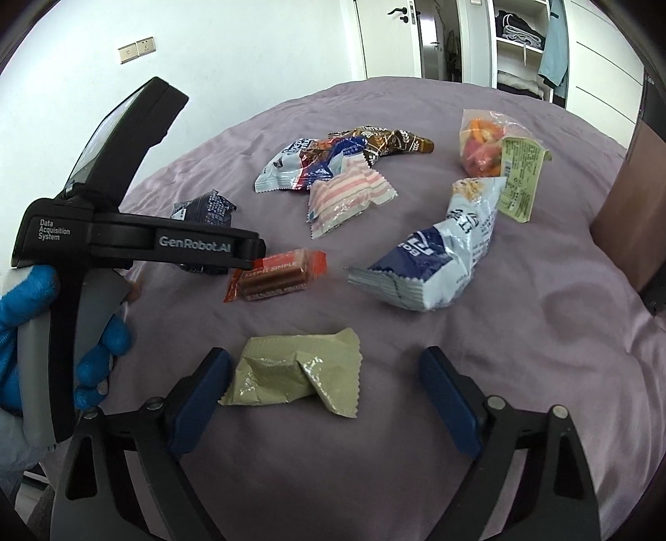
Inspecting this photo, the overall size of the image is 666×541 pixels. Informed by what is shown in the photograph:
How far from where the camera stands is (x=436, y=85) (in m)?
0.556

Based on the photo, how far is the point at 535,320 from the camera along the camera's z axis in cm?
10.2

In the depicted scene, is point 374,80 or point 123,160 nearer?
point 123,160

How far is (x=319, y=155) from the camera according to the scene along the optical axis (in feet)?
0.666

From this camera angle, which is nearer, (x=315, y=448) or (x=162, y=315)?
(x=315, y=448)

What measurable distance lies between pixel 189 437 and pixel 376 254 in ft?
0.431

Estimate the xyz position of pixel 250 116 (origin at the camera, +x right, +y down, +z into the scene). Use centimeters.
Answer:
(-37.7, -82.1, 105.3)

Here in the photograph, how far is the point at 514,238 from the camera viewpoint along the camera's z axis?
0.463 ft

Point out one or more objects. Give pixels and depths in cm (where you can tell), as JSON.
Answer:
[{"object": "blue-and-white bag", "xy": [433, 254], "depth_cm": 10.9}, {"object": "brown box", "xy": [624, 216]}, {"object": "orange bar", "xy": [277, 278], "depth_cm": 14.0}, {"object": "crumpled olive-green packet", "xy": [295, 375], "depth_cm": 9.3}, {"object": "light green packet", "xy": [520, 178], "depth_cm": 13.7}, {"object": "navy packet", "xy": [203, 208], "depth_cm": 17.0}]

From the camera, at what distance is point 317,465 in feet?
0.266

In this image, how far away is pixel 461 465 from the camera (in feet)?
0.229

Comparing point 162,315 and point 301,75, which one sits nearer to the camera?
point 162,315

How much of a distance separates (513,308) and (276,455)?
134 millimetres

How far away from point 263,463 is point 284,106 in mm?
625

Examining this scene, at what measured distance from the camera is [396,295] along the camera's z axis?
10.9 cm

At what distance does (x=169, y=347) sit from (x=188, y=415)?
0.073 m

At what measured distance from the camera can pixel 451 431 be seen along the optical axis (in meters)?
0.071

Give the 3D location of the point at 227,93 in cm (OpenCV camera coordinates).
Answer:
(-45.6, -86.9, 89.7)
